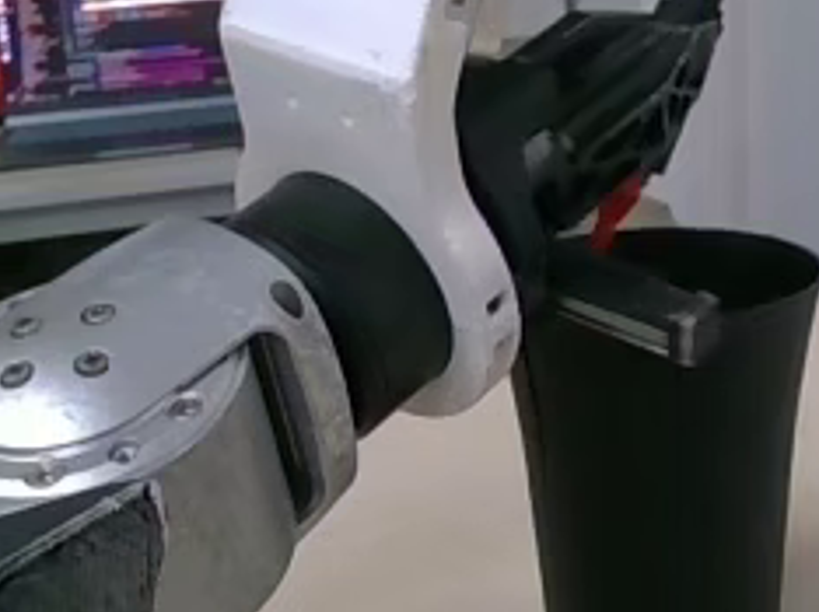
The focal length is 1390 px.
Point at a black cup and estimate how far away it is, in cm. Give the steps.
Pixel: (673, 484)
Endpoints: (526, 463), (790, 496)
Apparent size = √((790 - 526)² + (496 - 463)²) = 266 px
Physical size ≈ 6.4 cm
Distance = focal length × physical size / apparent size = 1390 × 6.4 / 266 = 33.4 cm
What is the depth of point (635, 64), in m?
0.288
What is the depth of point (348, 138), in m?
0.235
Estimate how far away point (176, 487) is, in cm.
19.7
